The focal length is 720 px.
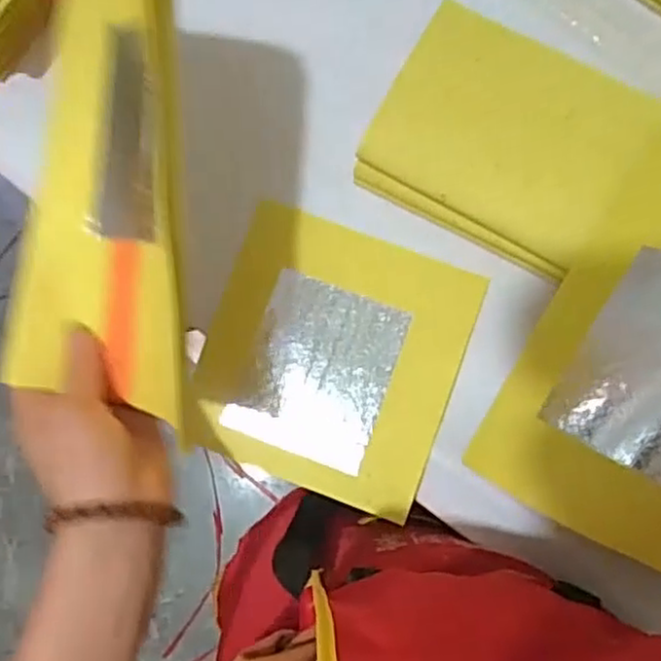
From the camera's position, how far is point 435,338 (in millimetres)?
450

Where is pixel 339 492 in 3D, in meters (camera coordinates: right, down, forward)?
(0.005, 0.099, 0.436)

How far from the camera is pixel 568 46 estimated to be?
47.9 centimetres

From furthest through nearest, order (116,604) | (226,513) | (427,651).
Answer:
(226,513), (116,604), (427,651)

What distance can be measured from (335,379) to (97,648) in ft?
0.678

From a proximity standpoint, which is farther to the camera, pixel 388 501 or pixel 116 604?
pixel 388 501

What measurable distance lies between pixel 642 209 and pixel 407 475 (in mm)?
203

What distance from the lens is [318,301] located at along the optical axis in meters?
0.458

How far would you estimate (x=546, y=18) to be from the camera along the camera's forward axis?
483 millimetres

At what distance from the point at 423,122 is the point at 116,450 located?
253 millimetres

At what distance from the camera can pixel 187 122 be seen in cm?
47.1

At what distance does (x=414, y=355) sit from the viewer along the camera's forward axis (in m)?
0.451

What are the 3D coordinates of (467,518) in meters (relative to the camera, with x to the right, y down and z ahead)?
(0.085, 0.116, 0.439)

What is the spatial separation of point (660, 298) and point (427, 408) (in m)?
0.151

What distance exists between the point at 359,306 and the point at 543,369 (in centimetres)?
12.6

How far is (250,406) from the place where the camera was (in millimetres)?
446

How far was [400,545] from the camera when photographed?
425 mm

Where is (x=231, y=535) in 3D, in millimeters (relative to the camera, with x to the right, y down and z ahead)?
(-85, 175, 609)

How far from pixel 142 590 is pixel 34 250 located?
0.185m

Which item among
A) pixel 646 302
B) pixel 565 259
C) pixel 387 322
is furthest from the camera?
pixel 387 322

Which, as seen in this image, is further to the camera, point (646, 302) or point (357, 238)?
point (357, 238)

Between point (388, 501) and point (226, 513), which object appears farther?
point (226, 513)

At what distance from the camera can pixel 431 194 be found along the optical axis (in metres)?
0.431
